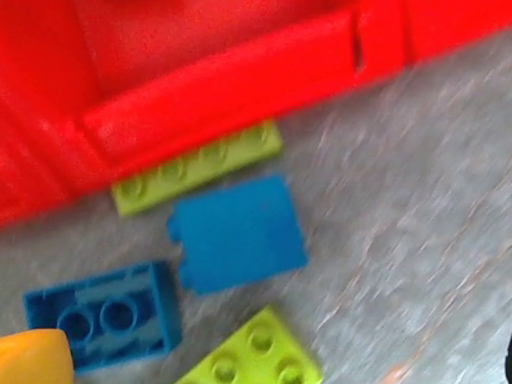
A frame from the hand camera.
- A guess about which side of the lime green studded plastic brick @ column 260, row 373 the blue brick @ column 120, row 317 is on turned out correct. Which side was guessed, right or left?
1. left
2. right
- 1
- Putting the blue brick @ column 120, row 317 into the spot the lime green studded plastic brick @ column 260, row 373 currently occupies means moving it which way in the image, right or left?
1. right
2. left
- 1
